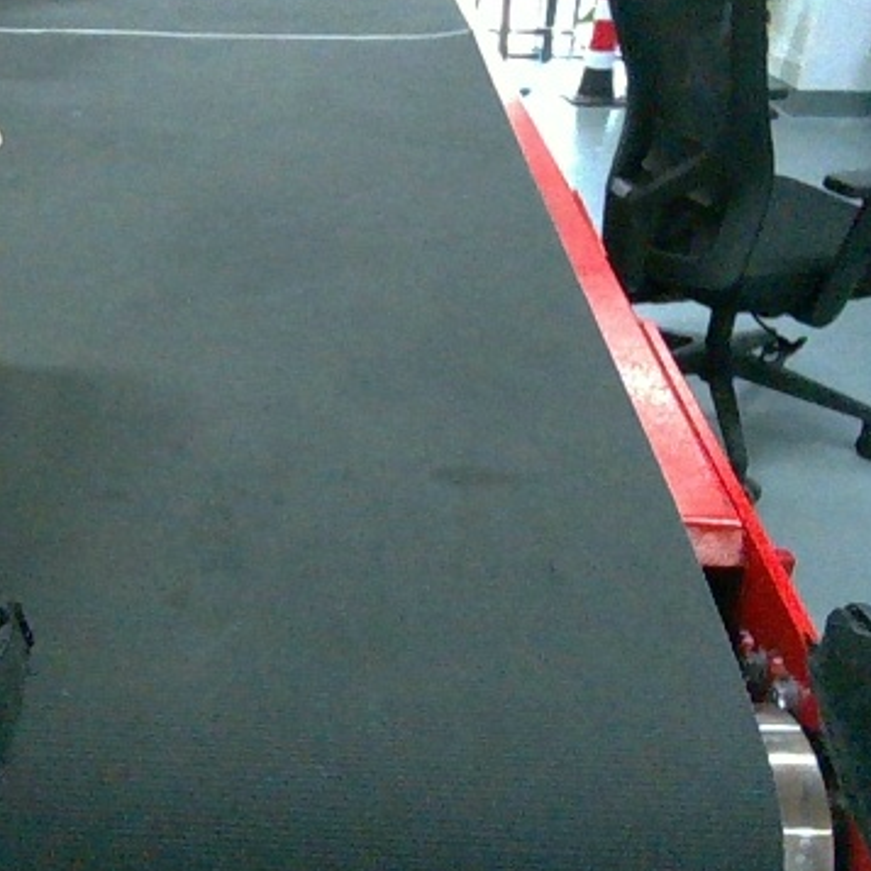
Input: How far must the jaws travel forward to reach the level of the metal roller located at (799, 833)?
Output: 15.4 centimeters
Input: Lateral offset, tool tip to the metal roller located at (799, 833)?
Output: 15.9 centimeters right
Input: In image space from the wrist cam, does the gripper go up or down toward the metal roller located at (799, 833)?
Output: down
